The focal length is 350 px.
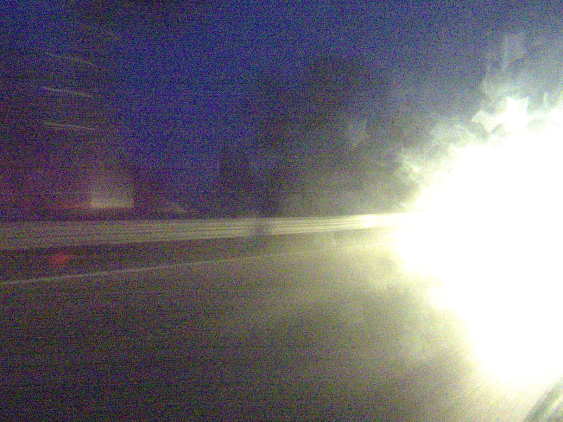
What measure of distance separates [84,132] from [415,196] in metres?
26.1

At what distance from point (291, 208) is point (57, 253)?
2393 cm

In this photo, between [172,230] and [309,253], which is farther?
[172,230]

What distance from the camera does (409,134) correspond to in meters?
31.6

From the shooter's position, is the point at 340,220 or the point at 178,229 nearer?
the point at 178,229

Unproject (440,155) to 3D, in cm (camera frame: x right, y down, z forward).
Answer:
(1431, -479, 3111)

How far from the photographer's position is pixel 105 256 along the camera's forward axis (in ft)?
36.2

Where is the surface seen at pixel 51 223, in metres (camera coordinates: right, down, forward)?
(-6.72, 0.36, 10.34)

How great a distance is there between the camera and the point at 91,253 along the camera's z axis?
1094 cm

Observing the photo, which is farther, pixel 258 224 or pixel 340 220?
pixel 340 220

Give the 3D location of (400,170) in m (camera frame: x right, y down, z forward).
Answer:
(10.42, -3.44, 30.31)

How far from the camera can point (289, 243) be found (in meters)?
15.4

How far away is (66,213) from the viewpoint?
486 inches

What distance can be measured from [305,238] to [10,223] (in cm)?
1103

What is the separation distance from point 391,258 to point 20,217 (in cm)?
1062

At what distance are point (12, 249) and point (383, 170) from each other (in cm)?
2327

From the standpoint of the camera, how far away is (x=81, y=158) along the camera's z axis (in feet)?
40.8

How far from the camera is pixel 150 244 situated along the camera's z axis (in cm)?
1249

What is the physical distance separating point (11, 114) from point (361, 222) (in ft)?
67.1

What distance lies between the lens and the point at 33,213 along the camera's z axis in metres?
10.1

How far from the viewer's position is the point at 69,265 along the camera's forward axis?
10.6 m

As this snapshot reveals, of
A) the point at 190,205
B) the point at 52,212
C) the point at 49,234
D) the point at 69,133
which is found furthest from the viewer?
the point at 190,205

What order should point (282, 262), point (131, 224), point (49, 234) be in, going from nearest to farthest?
point (282, 262) → point (49, 234) → point (131, 224)
